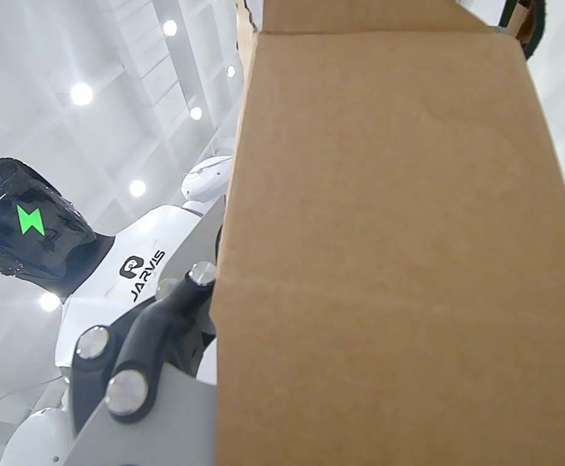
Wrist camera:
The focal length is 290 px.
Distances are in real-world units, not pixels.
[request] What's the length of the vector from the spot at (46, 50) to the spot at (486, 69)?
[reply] approx 159.2 inches
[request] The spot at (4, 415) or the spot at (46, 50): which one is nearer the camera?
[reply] That would be the spot at (46, 50).
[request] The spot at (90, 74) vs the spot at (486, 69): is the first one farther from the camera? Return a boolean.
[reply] true
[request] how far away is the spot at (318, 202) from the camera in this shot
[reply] Estimated at 2.5 inches.
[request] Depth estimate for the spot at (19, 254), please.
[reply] 16.1 inches from the camera.
